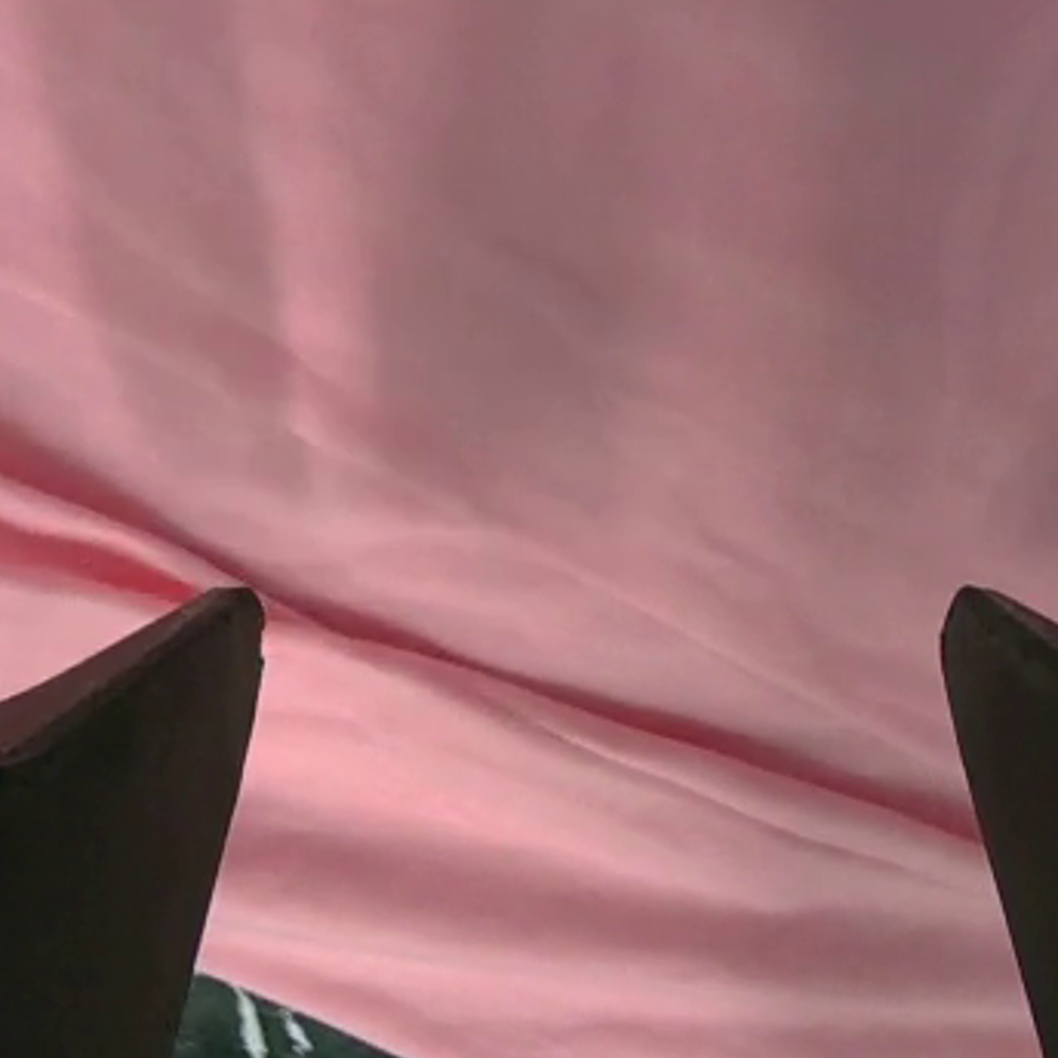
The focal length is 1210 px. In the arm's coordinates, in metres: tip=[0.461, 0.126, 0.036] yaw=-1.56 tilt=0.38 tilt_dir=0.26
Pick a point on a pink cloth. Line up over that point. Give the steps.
Pink cloth: pixel (604, 201)
Going straight down, the gripper lands at: (613, 531)
Error right in the image ≈ 0.001 m
Error up in the image ≈ 0.047 m
Image right, in the arm's axes = (cos(yaw), sin(yaw)) = (cos(-1.56), sin(-1.56)) = (0.011, -1.000)
Image up, in the arm's axes = (-sin(yaw), cos(yaw)) = (1.000, 0.011)
Move = error right × image right + error up × image up = 0.001 × (0.011, -1.000) + 0.047 × (1.000, 0.011) = (0.047, 0.000) m
Goal = tip + move = (0.461, 0.126) + (0.047, 0.000) = (0.508, 0.126) m
Length of the move = √(0.047² + 0.000²) = 0.047 m
Lined up already (within 0.02 m)? 0.047 ≥ 0.02, so no
